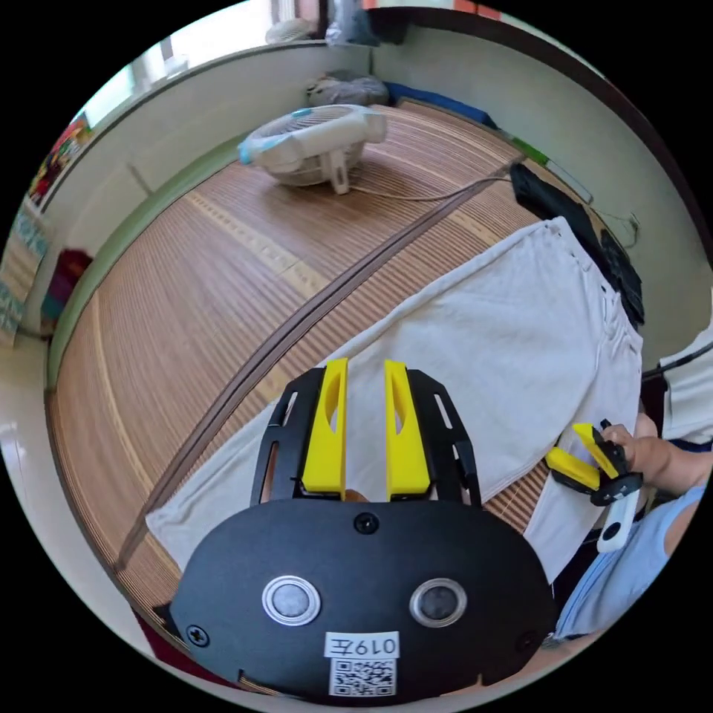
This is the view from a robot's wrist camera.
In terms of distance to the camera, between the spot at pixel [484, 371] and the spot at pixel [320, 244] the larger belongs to the spot at pixel [320, 244].
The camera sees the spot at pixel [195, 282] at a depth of 31.4 cm.
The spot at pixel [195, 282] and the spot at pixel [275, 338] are 23.7 cm apart.
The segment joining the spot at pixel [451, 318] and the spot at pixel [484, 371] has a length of 9.2 cm.
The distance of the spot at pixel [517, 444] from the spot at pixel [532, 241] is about 41.9 cm.
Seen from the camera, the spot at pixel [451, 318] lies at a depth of 29.0 cm.
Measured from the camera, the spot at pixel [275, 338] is 28.0 cm away.
